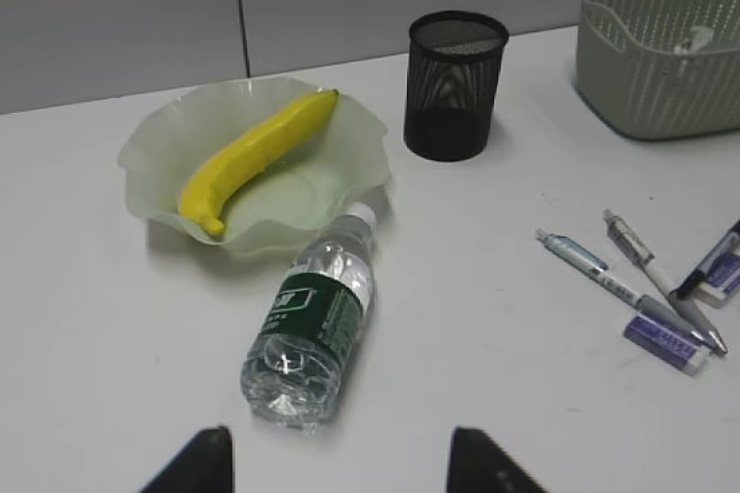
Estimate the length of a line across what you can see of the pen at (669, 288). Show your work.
Actual span ~ 13.9 cm
Endpoints: (604, 216), (725, 350)
Span in the image = sqrt((725 - 604)**2 + (350 - 216)**2) = 181 px
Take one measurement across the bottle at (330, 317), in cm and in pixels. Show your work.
Actual span ~ 5.9 cm
Endpoints: (276, 299), (361, 328)
Span in the image = sqrt((361 - 276)**2 + (328 - 299)**2) = 90 px
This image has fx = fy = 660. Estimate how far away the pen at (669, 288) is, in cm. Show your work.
Depth = focal length * actual span / span in the image = 660 * 13.9 / 181 = 50.7 cm
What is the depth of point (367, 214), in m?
0.48
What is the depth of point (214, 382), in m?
0.44
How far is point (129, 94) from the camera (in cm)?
69.0
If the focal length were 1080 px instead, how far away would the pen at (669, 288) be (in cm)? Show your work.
Depth = focal length * actual span / span in the image = 1080 * 13.9 / 181 = 82.9 cm
